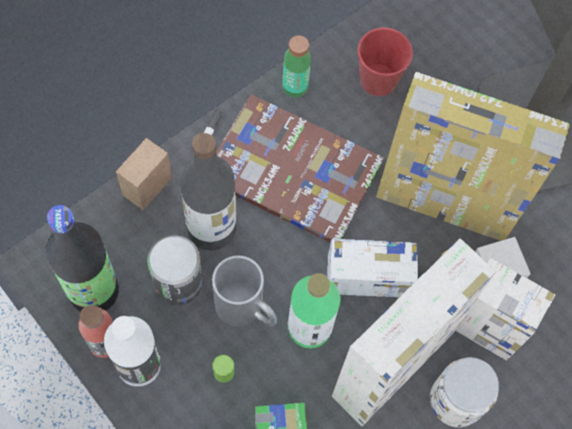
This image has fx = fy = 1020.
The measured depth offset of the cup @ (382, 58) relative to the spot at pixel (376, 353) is 1.5 ft.
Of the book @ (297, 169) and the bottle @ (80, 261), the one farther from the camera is the book.
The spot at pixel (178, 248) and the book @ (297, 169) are 0.8 ft apart.
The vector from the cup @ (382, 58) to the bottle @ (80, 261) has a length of 2.1 ft.
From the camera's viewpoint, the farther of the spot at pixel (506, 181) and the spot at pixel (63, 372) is the spot at pixel (63, 372).
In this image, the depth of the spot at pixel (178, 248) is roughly 4.8 ft.
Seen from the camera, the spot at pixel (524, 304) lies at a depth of 4.5 ft.
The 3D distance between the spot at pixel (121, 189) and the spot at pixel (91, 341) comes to 0.9 ft.
